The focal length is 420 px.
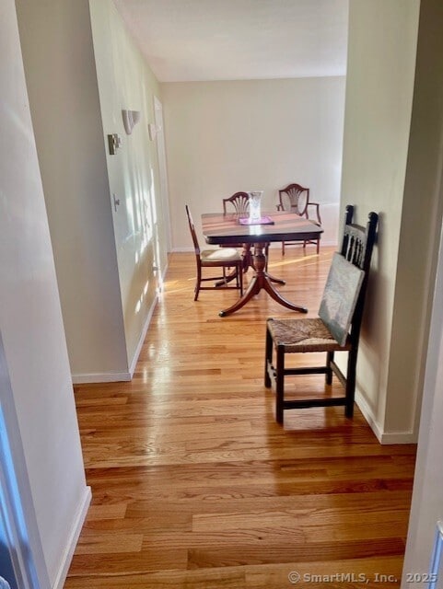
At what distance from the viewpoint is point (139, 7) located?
2.80 metres

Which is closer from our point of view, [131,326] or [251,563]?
[251,563]

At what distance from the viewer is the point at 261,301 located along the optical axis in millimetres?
4070

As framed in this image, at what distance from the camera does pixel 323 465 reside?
1879 mm

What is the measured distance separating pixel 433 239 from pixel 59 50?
2.07 metres

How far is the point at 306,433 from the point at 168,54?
379cm

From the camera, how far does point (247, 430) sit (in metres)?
2.14

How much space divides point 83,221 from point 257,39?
97.1 inches

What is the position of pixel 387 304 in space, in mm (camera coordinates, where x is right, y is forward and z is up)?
(764, 1916, -45)

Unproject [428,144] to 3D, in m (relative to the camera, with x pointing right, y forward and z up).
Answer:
(0.81, 1.62, 0.58)

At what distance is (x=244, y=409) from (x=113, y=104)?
79.5 inches

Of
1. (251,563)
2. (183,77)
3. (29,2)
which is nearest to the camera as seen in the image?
(251,563)

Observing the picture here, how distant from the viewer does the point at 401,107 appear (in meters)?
1.68

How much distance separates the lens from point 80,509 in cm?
162

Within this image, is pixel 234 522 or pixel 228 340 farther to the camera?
pixel 228 340

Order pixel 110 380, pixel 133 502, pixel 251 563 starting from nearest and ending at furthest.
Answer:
pixel 251 563, pixel 133 502, pixel 110 380

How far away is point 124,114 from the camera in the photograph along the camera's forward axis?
2.86 m

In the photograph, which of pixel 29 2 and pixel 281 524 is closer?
pixel 281 524

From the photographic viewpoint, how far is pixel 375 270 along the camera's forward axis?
6.69 ft

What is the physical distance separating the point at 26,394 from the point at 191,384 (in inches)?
58.6

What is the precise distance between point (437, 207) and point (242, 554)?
153cm

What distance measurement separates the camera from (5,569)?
97cm

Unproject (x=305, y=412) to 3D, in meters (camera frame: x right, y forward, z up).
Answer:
(0.46, 2.28, -0.65)
